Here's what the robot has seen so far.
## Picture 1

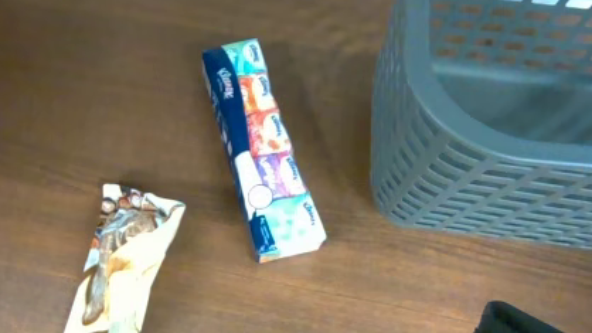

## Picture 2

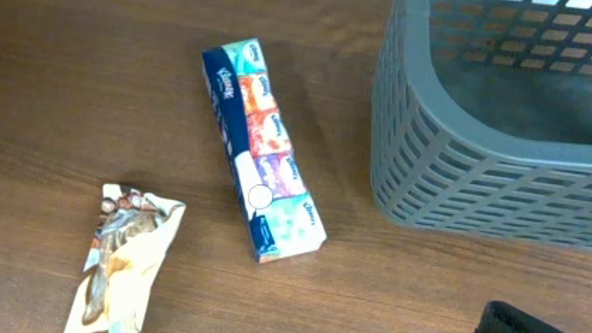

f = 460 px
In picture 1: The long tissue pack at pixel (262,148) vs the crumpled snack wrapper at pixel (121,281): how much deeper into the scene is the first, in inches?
3.2 inches.

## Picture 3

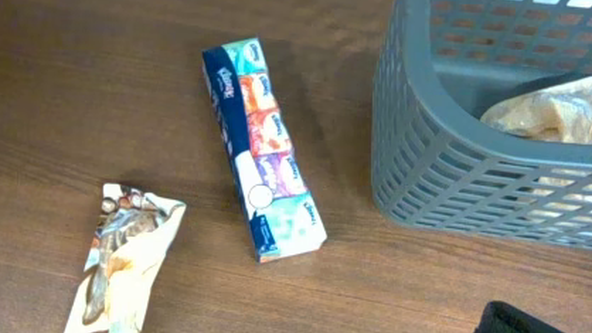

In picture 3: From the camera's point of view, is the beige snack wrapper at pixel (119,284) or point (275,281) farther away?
Point (275,281).

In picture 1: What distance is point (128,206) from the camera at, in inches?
19.2 inches.

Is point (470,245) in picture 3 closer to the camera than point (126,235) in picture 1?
No.

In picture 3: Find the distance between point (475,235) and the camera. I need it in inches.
21.9 inches.

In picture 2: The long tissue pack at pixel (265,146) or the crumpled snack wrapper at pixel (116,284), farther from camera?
The long tissue pack.

